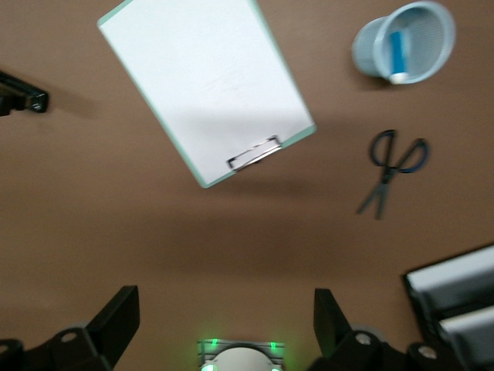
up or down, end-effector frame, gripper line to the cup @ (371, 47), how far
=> Up by 21.1 cm
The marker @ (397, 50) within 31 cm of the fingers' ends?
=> No
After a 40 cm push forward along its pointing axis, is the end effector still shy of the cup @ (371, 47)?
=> No
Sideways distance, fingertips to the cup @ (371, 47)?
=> Right by 16.9 cm
